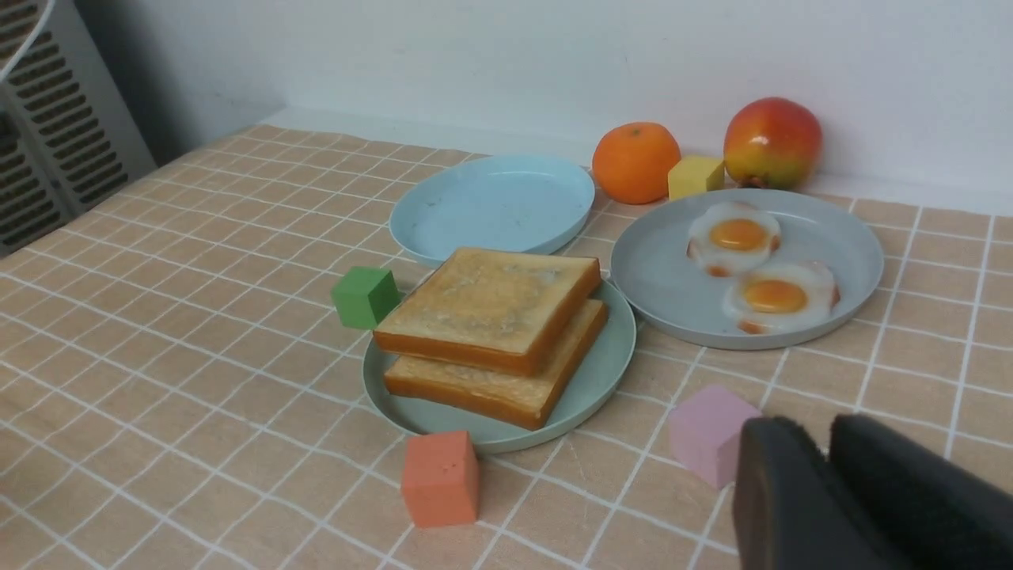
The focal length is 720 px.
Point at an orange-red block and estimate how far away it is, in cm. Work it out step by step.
Location: (441, 464)
Endpoints: (435, 434), (443, 526)
Span in pixels = √((443 − 435)² + (526 − 434)²) = 92 px
Physical span ≈ 4.9 cm
Depth = focal length × physical span ÷ span in pixels = 720 × 4.9 ÷ 92 = 38.3 cm
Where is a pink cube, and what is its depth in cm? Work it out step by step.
Location: (708, 418)
Endpoints: (688, 467), (735, 395)
Span in pixels = √((735 − 688)² + (467 − 395)²) = 86 px
Physical span ≈ 4.7 cm
Depth = focal length × physical span ÷ span in pixels = 720 × 4.7 ÷ 86 = 39.3 cm
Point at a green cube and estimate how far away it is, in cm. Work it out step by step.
Location: (364, 294)
Endpoints: (341, 320), (390, 270)
Span in pixels = √((390 − 341)² + (320 − 270)²) = 70 px
Physical span ≈ 5.4 cm
Depth = focal length × physical span ÷ span in pixels = 720 × 5.4 ÷ 70 = 55.5 cm
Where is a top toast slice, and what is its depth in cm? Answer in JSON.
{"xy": [483, 317], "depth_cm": 45.9}
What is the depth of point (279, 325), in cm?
57.4
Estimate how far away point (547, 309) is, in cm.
45.3
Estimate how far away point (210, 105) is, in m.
1.07
